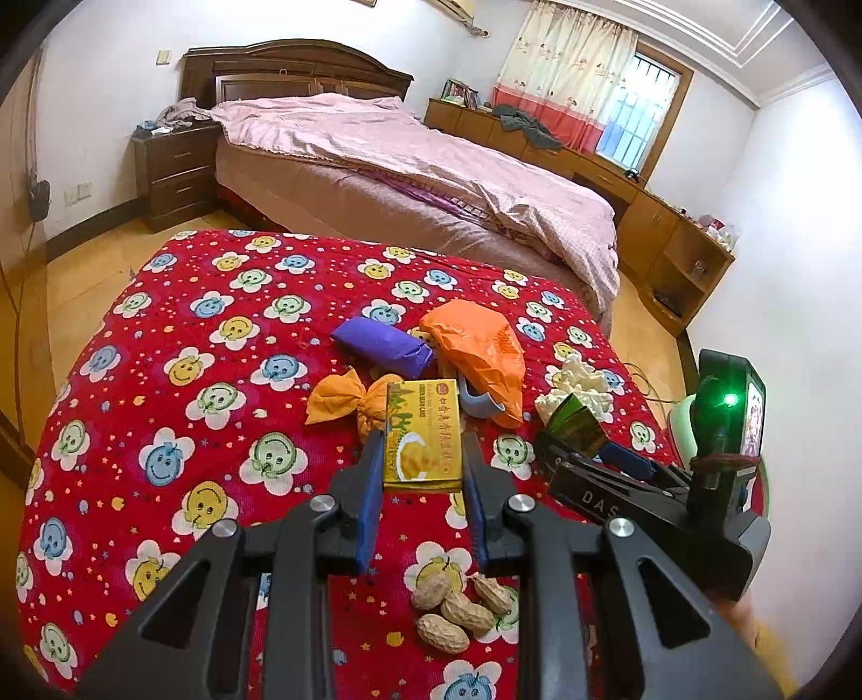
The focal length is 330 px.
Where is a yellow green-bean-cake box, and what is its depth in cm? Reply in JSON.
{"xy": [423, 439], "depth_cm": 11.2}
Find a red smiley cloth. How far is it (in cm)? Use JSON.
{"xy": [189, 333], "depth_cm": 21.4}
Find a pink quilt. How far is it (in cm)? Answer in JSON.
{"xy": [404, 156], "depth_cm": 99.3}
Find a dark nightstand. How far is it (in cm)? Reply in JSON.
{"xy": [174, 172], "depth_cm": 105.6}
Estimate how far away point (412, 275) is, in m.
0.355
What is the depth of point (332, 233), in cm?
105.8
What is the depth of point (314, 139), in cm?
105.6
